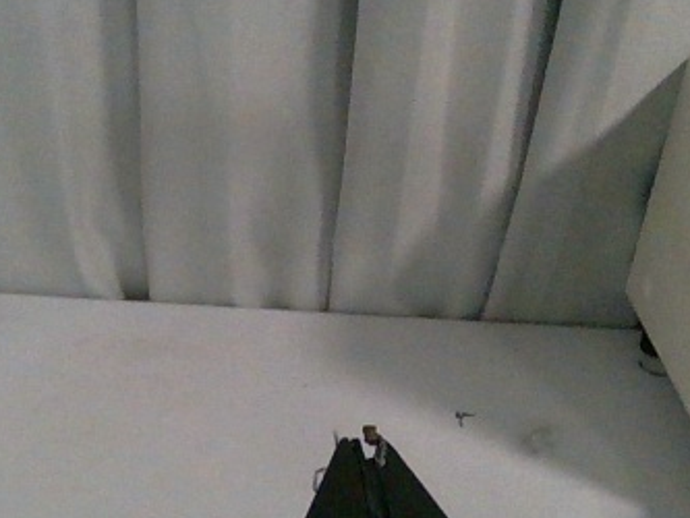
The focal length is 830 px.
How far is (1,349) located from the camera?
54.7 centimetres

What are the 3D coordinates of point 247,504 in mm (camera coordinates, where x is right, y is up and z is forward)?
(-54, -135, 450)

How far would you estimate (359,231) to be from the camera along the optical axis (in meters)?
0.560

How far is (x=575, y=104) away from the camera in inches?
19.92

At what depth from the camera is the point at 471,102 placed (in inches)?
20.04

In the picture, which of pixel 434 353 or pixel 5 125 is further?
pixel 434 353

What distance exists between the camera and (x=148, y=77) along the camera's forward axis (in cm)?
49.7

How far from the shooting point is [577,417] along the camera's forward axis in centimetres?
53.4

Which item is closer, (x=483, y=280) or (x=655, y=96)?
(x=655, y=96)

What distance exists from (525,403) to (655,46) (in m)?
0.229

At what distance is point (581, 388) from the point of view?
1.838 ft

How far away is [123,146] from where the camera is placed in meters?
0.532

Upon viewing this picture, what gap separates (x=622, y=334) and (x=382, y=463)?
1.846ft

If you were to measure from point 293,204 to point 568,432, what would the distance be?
22.6 centimetres

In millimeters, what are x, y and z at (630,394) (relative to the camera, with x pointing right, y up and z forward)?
(187, -89, 559)

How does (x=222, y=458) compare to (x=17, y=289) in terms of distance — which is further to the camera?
(x=17, y=289)

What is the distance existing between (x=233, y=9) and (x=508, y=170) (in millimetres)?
200

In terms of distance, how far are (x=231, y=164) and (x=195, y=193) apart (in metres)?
0.032

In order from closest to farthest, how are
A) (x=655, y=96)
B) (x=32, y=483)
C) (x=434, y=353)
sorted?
(x=32, y=483), (x=655, y=96), (x=434, y=353)

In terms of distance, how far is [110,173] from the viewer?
1.780ft

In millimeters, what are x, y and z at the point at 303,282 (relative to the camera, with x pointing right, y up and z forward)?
(-30, -17, 589)

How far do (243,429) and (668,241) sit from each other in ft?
0.923

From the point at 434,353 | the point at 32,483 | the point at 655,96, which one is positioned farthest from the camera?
the point at 434,353
